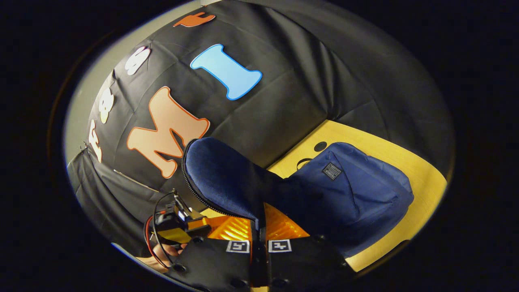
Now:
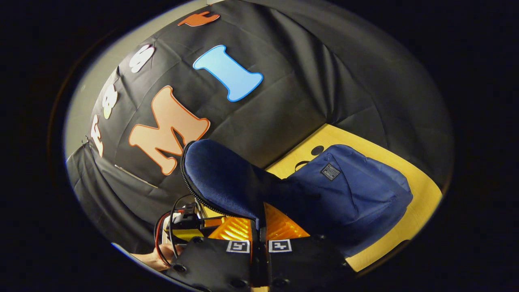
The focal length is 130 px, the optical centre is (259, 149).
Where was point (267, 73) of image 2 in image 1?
[265, 71]
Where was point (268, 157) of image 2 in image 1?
[270, 156]
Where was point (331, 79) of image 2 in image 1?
[329, 75]
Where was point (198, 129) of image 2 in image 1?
[198, 130]
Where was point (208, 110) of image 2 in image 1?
[207, 109]
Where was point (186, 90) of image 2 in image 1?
[184, 90]
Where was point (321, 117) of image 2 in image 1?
[322, 113]
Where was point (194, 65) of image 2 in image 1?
[192, 65]
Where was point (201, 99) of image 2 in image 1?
[200, 99]
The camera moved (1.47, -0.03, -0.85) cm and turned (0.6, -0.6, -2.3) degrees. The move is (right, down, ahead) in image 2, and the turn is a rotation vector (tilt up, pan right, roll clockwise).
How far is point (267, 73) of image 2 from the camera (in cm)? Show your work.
Same point in image 1: (265, 71)
Lens distortion: too large to triangulate
Estimated depth ≈ 47.0 cm
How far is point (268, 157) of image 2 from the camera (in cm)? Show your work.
Same point in image 1: (270, 156)
Lens distortion: small
With the camera's turn undone = (270, 156) rotated by (-0.6, 0.6, 2.3) degrees = (271, 158)
Parallax in x = 271 - 268 = 3 px, too small to triangulate
Estimated depth ≈ 60.0 cm
